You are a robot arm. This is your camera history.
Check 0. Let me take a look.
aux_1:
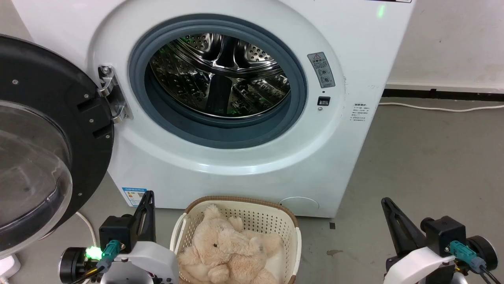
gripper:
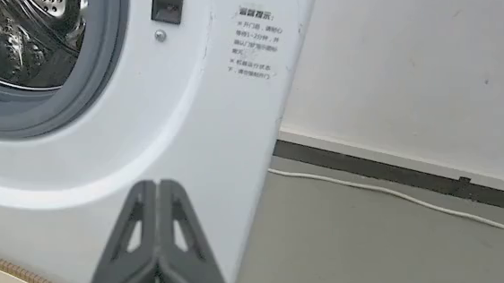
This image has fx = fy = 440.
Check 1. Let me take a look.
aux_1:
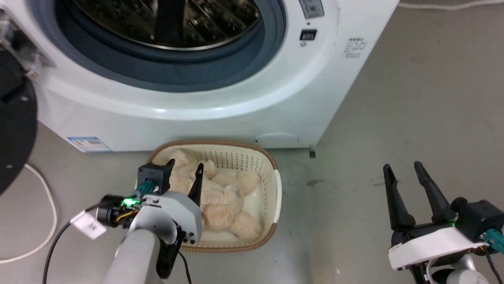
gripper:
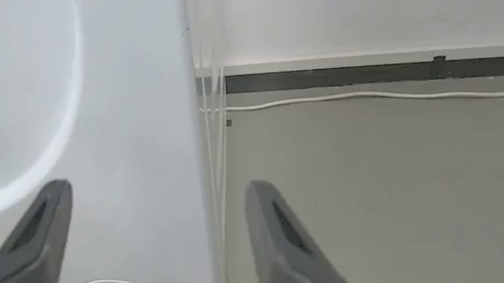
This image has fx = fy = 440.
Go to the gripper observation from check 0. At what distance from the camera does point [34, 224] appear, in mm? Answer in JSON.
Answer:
{"result_mm": 452}
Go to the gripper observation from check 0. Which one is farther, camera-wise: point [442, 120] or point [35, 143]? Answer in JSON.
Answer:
{"result": "point [442, 120]"}
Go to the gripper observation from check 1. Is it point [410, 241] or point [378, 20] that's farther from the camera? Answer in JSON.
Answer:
{"result": "point [378, 20]"}
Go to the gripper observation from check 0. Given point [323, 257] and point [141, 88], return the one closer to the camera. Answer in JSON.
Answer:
{"result": "point [141, 88]"}
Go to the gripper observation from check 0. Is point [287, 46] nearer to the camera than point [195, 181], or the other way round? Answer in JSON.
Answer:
{"result": "point [287, 46]"}
